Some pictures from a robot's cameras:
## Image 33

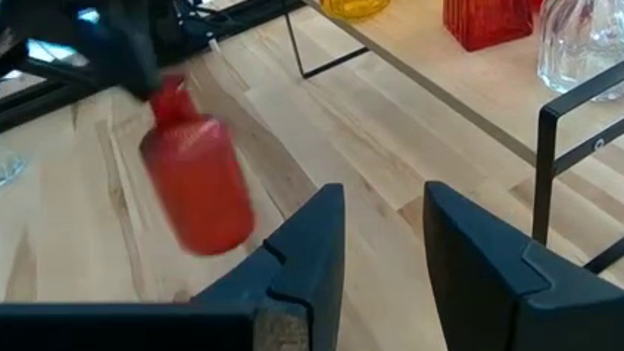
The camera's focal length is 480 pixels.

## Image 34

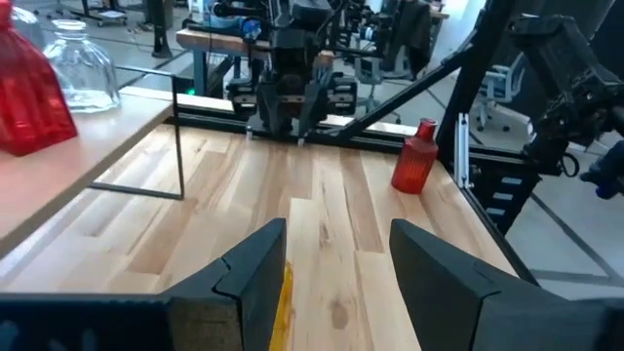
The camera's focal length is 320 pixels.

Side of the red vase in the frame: right.
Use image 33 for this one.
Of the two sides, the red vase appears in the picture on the left.
